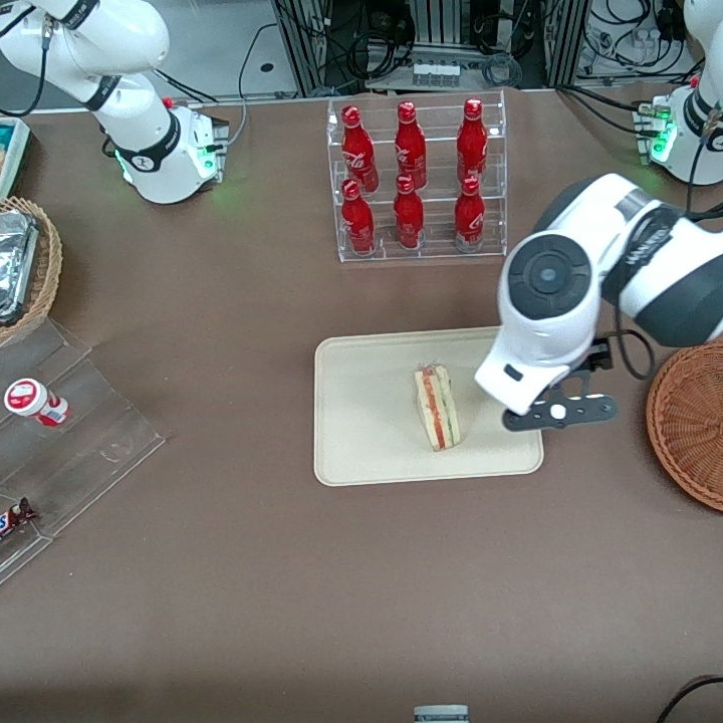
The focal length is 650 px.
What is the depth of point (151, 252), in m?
1.272
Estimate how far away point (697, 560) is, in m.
1.007
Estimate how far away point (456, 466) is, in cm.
107.7
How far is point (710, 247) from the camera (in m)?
0.536
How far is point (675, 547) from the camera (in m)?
1.016
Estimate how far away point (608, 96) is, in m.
1.316
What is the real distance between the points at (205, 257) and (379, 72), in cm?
125.8
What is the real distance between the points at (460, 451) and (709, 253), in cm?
63.1
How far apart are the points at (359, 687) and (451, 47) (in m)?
1.934
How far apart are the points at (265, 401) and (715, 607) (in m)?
0.791
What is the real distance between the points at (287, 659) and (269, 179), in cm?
88.8
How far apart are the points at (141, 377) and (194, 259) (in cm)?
24.9
